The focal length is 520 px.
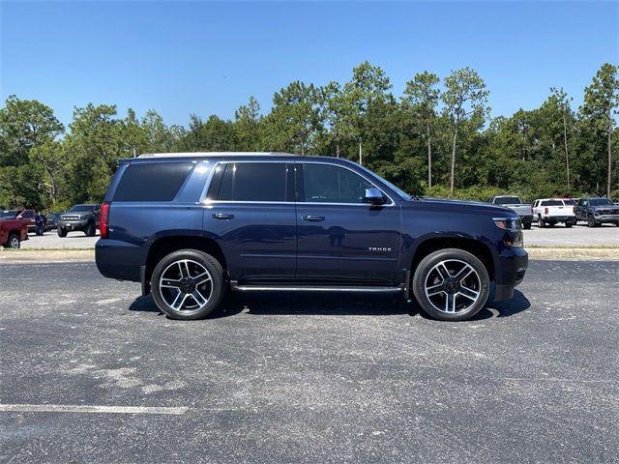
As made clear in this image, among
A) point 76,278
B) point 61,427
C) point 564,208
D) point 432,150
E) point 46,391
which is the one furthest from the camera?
point 432,150

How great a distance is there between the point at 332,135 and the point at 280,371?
60.1 m

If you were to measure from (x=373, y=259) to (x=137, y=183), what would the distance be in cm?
304

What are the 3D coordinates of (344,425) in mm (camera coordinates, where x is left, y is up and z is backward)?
(-233, -1282, -3439)

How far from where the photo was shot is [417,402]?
3797 mm

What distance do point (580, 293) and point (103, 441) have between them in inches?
269

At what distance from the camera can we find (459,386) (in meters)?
4.10

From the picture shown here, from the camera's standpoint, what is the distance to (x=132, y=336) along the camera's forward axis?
18.3 feet

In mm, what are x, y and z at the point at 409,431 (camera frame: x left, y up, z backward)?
(-646, -1288, -3355)

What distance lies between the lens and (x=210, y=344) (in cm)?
527

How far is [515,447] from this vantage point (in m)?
3.15

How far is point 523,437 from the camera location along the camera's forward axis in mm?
3268

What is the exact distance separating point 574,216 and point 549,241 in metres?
13.1

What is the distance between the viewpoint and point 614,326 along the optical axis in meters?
5.82

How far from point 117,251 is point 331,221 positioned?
103 inches

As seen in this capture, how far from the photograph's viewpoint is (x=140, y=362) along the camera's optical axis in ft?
15.6

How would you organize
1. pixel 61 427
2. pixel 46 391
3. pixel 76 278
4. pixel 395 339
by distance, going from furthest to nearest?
pixel 76 278 → pixel 395 339 → pixel 46 391 → pixel 61 427

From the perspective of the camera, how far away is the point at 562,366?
14.9 ft

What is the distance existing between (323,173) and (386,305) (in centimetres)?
200

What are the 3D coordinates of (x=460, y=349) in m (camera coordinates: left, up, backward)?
(-1.47, -1.14, -5.04)

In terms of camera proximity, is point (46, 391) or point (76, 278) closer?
point (46, 391)

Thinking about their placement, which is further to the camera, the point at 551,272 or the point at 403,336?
the point at 551,272
